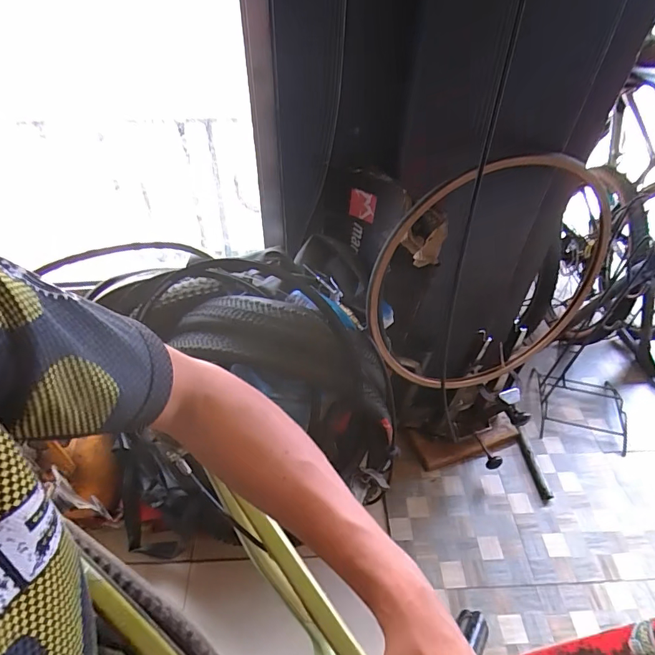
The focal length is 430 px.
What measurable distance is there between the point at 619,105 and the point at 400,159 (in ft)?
5.34

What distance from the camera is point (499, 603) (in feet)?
3.92

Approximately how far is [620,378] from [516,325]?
2.707 feet

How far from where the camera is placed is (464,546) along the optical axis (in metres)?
1.28

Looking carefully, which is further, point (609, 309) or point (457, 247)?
point (609, 309)

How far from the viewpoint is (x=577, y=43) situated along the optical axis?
2.512ft

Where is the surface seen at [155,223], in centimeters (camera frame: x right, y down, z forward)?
(-50.9, -30.6, 128.3)

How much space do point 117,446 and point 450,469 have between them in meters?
1.01

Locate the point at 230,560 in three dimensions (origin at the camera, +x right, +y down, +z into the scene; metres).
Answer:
(-0.280, 0.674, 1.257)

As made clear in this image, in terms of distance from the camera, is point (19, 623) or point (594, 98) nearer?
point (19, 623)

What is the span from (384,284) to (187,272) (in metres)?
0.48

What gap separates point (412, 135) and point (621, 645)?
0.80m

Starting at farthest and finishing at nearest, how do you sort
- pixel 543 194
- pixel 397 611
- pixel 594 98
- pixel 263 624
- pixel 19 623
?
1. pixel 263 624
2. pixel 543 194
3. pixel 594 98
4. pixel 397 611
5. pixel 19 623

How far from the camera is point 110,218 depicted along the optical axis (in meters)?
1.30

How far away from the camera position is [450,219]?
3.035 feet

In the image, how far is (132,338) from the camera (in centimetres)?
31.3

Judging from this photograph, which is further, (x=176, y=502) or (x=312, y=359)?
(x=176, y=502)

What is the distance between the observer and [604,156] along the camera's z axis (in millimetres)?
2214

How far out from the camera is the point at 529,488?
4.586 ft

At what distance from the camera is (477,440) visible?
143.2 cm

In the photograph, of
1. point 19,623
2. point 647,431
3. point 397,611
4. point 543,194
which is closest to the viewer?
point 19,623

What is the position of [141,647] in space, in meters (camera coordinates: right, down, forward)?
(-0.157, 0.271, 0.367)

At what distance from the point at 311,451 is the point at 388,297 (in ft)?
2.53
